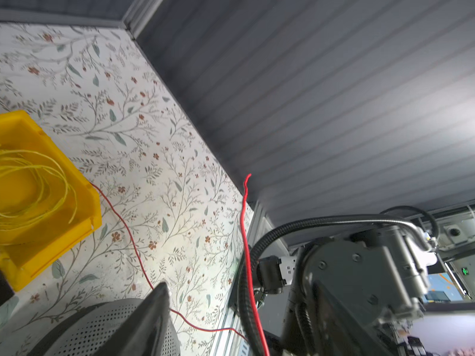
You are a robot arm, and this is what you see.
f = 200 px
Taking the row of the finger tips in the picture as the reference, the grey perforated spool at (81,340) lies below it.
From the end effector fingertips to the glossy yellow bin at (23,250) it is 34.7cm.
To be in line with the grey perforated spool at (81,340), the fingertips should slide 19.1cm to the left.
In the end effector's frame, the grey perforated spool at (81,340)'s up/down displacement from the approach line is 18.8cm down.
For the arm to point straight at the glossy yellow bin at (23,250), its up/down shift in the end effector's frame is 11.7cm down.
